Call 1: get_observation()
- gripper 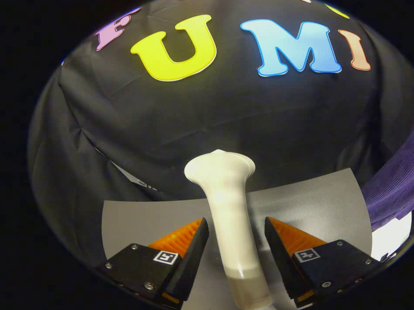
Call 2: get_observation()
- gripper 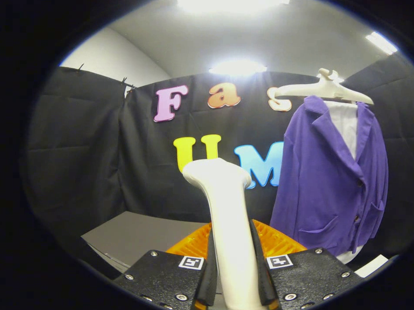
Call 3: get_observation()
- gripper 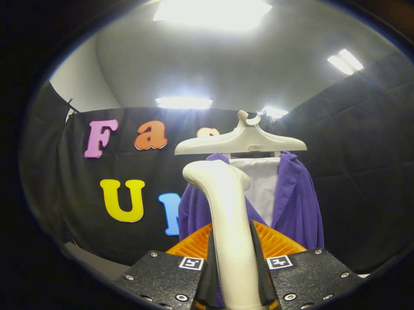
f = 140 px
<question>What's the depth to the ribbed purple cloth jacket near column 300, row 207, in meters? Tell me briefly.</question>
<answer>Estimated at 0.269 metres.</answer>
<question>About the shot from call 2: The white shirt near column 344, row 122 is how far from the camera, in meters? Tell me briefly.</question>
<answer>Around 0.242 metres.</answer>
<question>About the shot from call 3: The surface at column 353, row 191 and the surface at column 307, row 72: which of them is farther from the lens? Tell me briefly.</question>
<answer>That would be the surface at column 307, row 72.</answer>
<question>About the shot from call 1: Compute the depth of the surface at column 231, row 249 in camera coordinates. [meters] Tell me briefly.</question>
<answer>Depth: 0.107 metres.</answer>
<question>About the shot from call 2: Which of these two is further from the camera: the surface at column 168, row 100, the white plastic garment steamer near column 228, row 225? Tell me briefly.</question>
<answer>The surface at column 168, row 100 is further.</answer>
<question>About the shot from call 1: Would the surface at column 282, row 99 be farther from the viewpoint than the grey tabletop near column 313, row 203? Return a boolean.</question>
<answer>True</answer>
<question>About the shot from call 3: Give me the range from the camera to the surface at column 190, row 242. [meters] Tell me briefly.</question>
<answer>Approximately 0.090 metres.</answer>
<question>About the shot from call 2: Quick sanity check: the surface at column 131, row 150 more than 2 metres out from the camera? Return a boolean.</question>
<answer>False</answer>
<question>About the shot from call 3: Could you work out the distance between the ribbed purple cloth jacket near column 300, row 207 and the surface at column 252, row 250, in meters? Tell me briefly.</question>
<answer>My estimate is 0.279 metres.</answer>
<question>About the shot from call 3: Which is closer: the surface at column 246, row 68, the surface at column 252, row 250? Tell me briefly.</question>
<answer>The nearer one is the surface at column 252, row 250.</answer>
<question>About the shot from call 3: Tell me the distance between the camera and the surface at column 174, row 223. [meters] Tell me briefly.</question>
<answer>That's 0.719 metres.</answer>
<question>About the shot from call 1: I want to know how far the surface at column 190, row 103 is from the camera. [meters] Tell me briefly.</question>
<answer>Roughly 0.516 metres.</answer>
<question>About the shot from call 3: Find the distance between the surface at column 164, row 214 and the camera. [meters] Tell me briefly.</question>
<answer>It's roughly 0.739 metres from the lens.</answer>
